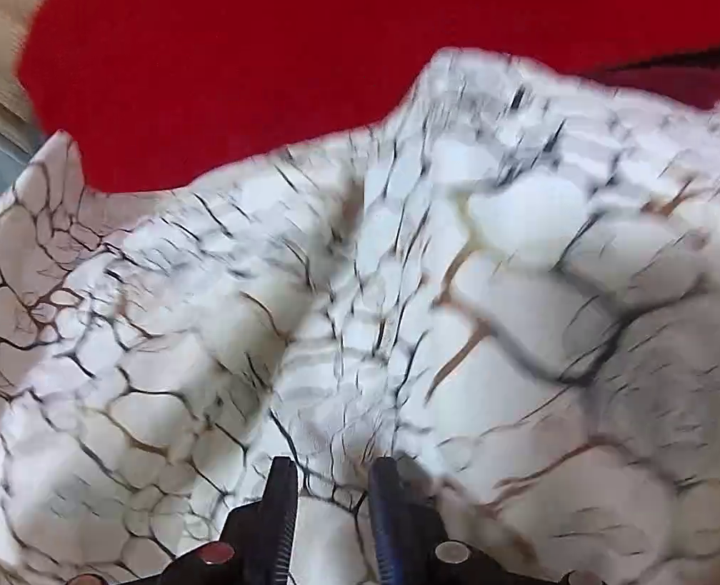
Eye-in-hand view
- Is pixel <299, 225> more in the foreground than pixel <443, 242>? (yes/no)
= No.
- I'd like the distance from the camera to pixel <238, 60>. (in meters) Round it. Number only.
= 0.41
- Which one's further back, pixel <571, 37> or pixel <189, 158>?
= pixel <189, 158>
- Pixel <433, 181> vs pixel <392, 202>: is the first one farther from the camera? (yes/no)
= No.
